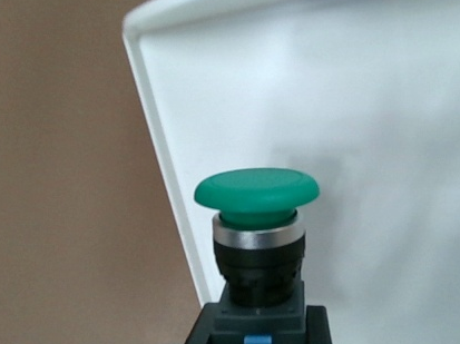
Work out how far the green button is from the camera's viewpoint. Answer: about 13.1 centimeters
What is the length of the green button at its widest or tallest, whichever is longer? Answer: about 3.8 centimeters
